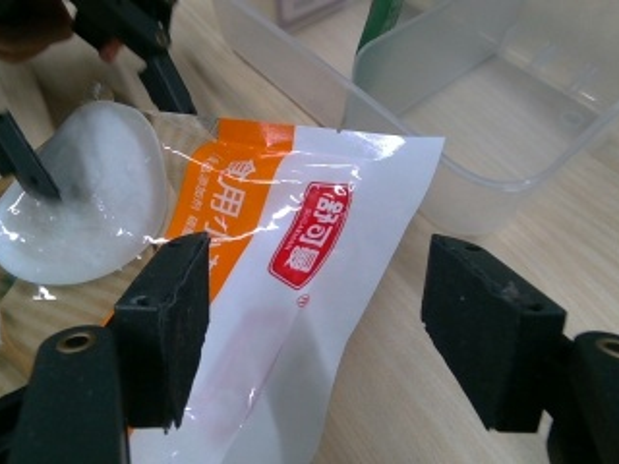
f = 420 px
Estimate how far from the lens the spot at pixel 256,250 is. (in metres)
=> 0.163 metres.
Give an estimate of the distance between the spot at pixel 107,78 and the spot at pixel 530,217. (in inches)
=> 10.4 inches.
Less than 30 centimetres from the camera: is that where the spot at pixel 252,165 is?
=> Yes.
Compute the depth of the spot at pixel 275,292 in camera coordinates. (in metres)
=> 0.157 metres.
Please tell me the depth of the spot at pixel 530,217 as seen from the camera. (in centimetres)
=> 21.0 centimetres.
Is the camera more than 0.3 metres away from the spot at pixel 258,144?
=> No.
